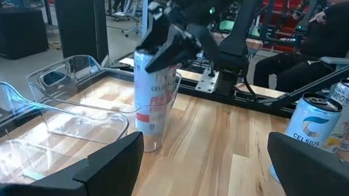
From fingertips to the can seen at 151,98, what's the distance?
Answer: 239 mm.
